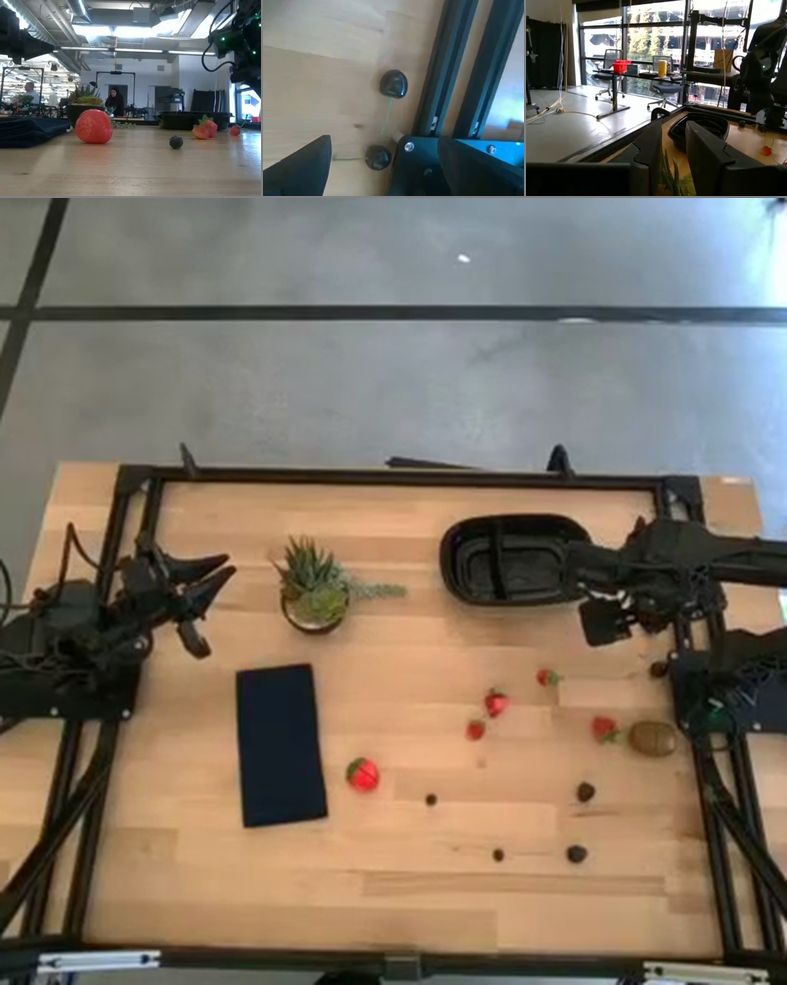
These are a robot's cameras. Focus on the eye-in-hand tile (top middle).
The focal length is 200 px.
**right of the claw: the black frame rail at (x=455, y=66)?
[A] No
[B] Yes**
B

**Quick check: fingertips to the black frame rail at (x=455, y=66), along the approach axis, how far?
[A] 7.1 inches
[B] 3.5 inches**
B

